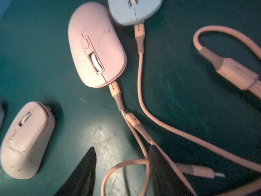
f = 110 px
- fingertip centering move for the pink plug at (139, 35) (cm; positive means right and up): +2, +9
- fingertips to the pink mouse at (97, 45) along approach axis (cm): 6
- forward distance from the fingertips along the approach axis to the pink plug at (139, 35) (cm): 7
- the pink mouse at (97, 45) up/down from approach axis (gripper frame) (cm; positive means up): +8
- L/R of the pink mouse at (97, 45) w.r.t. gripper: left
